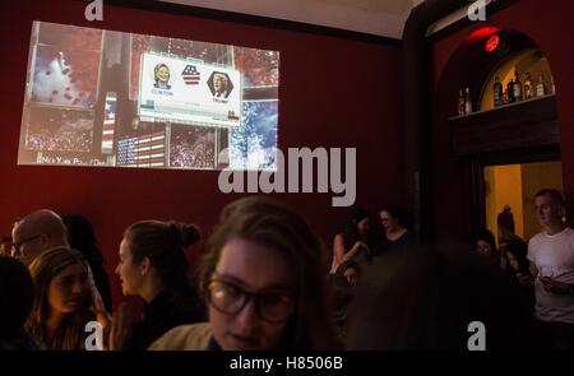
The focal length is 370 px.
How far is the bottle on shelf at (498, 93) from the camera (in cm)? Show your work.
Endpoints: (496, 76), (498, 106)
Physical size ≈ 27.7 cm
Apparent size = √((498 - 496)² + (106 - 76)²) = 30 px
Distance from the camera = focal length × physical size / apparent size = 370 × 27.7 / 30 = 341.6 cm
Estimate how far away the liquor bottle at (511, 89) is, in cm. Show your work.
Endpoints: (510, 80), (512, 103)
Physical size ≈ 20.0 cm
Apparent size = √((512 - 510)² + (103 - 80)²) = 23 px
Distance from the camera = focal length × physical size / apparent size = 370 × 20.0 / 23 = 321.7 cm
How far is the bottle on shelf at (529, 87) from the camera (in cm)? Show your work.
Endpoints: (528, 71), (528, 99)
Physical size ≈ 23.9 cm
Apparent size = 99 - 71 = 28 px
Distance from the camera = focal length × physical size / apparent size = 370 × 23.9 / 28 = 315.8 cm
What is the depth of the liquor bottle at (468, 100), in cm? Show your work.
Endpoints: (468, 87), (468, 114)
Physical size ≈ 27.0 cm
Apparent size = 114 - 87 = 27 px
Distance from the camera = focal length × physical size / apparent size = 370 × 27.0 / 27 = 370.0 cm
